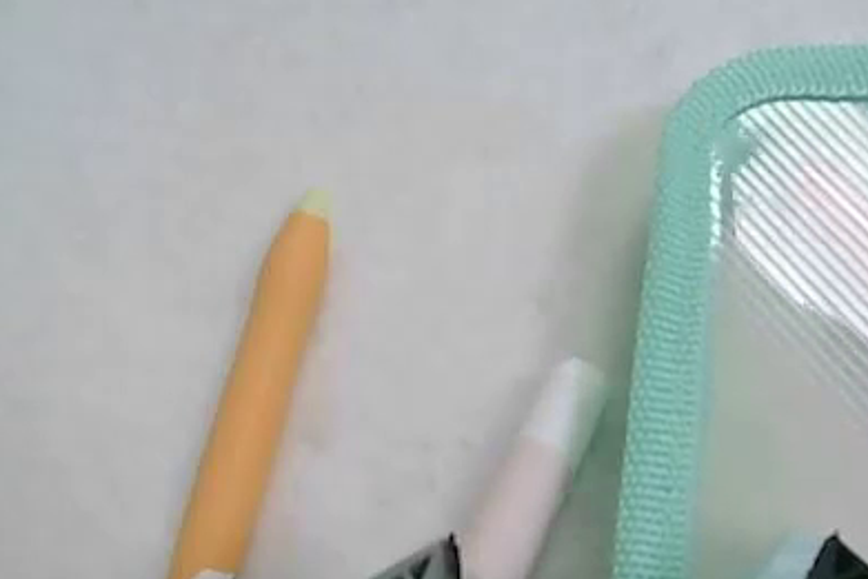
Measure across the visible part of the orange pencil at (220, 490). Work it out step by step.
True size ≈ 1.1 cm
Edges: (196, 483), (261, 503)
Size in pixels = sqrt((261 - 196)^2 + (503 - 483)^2) = 68 px
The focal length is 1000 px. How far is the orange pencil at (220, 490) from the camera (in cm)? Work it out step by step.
Depth = focal length * true size / size in pixels = 1000 * 1.1 / 68 = 16.2 cm
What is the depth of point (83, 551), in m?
0.181
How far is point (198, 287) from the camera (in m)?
0.194
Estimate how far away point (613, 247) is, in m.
0.184
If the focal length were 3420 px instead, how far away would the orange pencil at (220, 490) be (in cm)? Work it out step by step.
Depth = focal length * true size / size in pixels = 3420 * 1.1 / 68 = 55.3 cm
